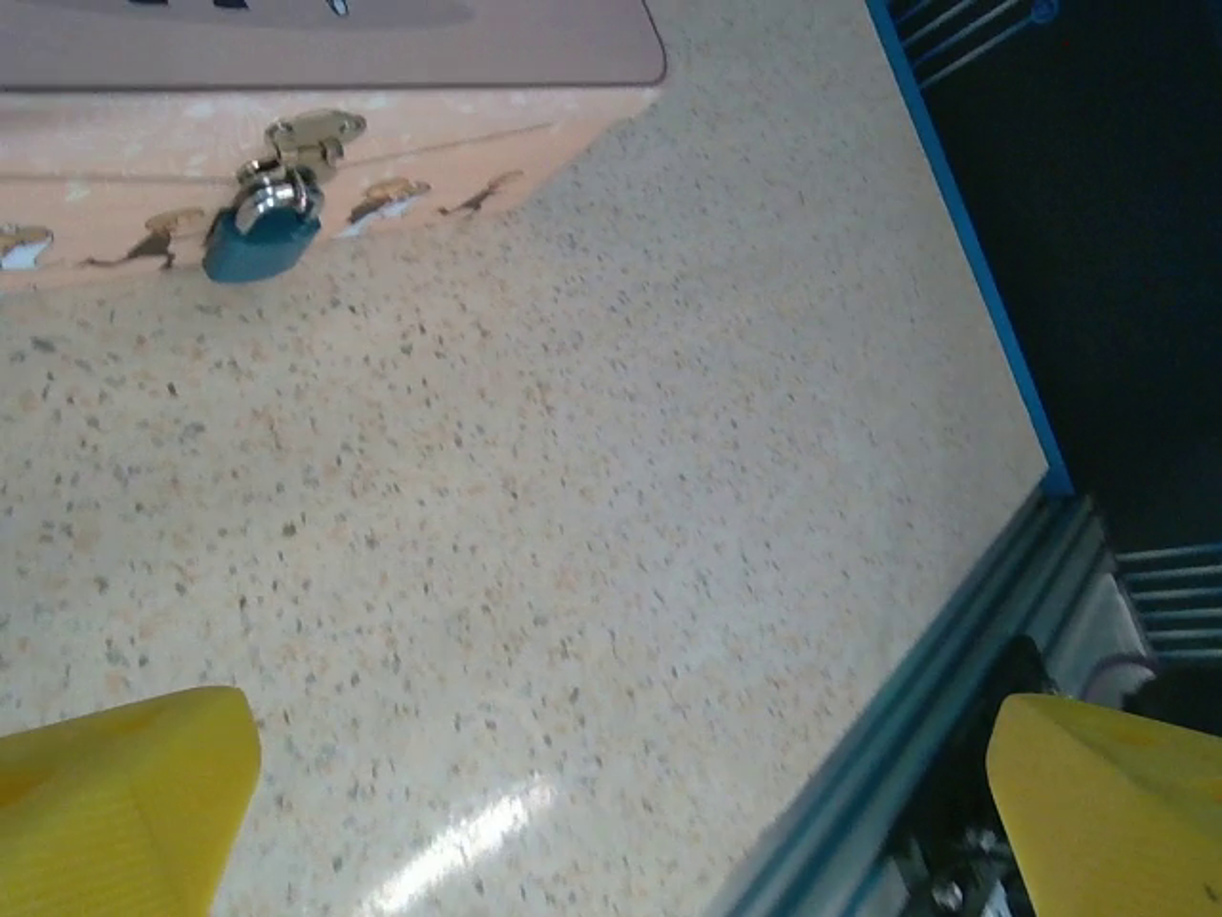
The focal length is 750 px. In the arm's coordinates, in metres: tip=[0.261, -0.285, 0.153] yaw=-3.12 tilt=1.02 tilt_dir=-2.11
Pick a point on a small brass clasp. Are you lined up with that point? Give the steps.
Small brass clasp: pixel (316, 138)
Going straight down, the gripper lands at: (274, 720)
Error right in the image ≈ -0.031 m (as if seen from straight overhead; perspective puts the point's pixel right of the landing spot)
Error up in the image ≈ 0.122 m
Image right, in the arm's axes = (cos(yaw), sin(yaw)) = (cos(-3.12), sin(-3.12)) = (-1.000, -0.022)
Image up, in the arm's axes = (-sin(yaw), cos(yaw)) = (0.022, -1.000)
Move = error right * image right + error up * image up = -0.031 * (-1.000, -0.022) + 0.122 * (0.022, -1.000) = (0.034, -0.121) m
Target = tip + move = (0.261, -0.285) + (0.034, -0.121) = (0.295, -0.406) m
Distance to move = sqrt(0.034^2 + (-0.121)^2) = 0.126 m
Lined up (within 0.02 m)? 0.126 >= 0.02, so no
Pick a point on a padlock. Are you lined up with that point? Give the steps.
Padlock: pixel (260, 234)
Going straight down, the gripper lands at: (274, 720)
Error right in the image ≈ -0.033 m
Error up in the image ≈ 0.114 m
Image right, in the arm's axes = (cos(yaw), sin(yaw)) = (cos(-3.12), sin(-3.12)) = (-1.000, -0.022)
Image up, in the arm's axes = (-sin(yaw), cos(yaw)) = (0.022, -1.000)
Move = error right * image right + error up * image up = -0.033 * (-1.000, -0.022) + 0.114 * (0.022, -1.000) = (0.036, -0.113) m
Target = tip + move = (0.261, -0.285) + (0.036, -0.113) = (0.297, -0.398) m
Distance to move = sqrt(0.036^2 + (-0.113)^2) = 0.119 m
Lined up (within 0.02 m)? 0.119 >= 0.02, so no
